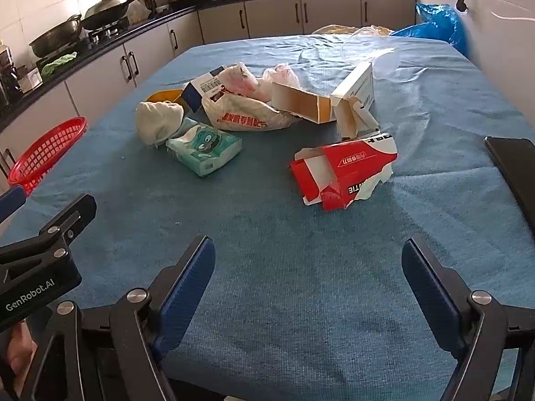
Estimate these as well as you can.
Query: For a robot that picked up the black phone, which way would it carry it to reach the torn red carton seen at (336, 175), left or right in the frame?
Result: left
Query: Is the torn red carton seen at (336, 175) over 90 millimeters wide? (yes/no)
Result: No
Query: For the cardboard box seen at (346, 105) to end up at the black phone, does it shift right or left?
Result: right
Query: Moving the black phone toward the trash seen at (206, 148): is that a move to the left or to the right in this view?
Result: left
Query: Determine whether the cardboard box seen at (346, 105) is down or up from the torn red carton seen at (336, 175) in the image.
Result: up
